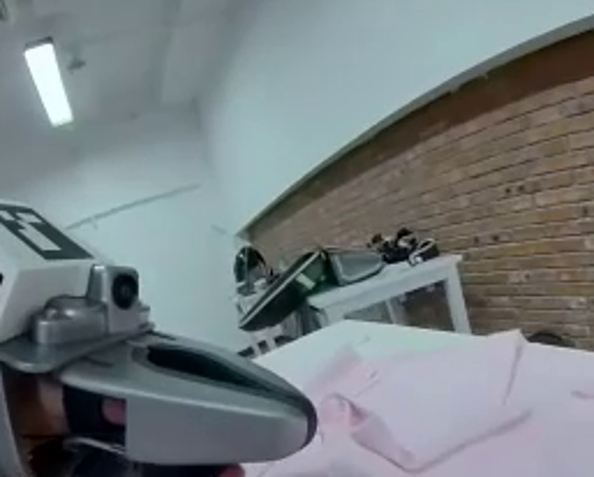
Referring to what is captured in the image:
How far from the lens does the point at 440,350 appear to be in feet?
1.089

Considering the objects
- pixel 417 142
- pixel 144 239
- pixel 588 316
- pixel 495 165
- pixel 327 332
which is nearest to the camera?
pixel 327 332

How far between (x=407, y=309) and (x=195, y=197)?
10.593 feet

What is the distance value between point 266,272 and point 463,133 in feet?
7.019

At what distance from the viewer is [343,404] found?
31.0cm

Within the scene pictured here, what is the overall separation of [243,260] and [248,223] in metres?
0.786

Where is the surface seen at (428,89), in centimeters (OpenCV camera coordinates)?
(47.0, -62.2, 138.7)

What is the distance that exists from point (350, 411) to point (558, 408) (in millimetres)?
180

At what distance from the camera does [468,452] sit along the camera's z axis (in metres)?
0.168

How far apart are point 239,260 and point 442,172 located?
2.096m

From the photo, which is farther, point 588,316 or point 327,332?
point 588,316

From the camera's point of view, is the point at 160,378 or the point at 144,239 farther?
the point at 144,239

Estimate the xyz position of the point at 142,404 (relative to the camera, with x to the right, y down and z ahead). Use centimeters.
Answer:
(-6.0, 5.4, 12.5)

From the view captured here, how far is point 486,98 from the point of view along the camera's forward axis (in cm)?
126.6

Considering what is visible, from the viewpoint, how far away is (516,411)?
0.616 feet

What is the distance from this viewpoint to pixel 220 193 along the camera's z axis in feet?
14.952

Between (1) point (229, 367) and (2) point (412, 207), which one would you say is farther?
(2) point (412, 207)

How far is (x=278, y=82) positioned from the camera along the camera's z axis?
8.391 ft

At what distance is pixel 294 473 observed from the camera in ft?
0.765

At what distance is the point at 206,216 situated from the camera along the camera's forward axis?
14.863 ft

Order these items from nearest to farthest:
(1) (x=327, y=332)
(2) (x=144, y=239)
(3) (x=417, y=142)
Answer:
(1) (x=327, y=332) → (3) (x=417, y=142) → (2) (x=144, y=239)

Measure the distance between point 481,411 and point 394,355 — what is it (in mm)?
183

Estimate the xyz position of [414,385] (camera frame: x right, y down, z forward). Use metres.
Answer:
(0.101, 0.132, 0.289)
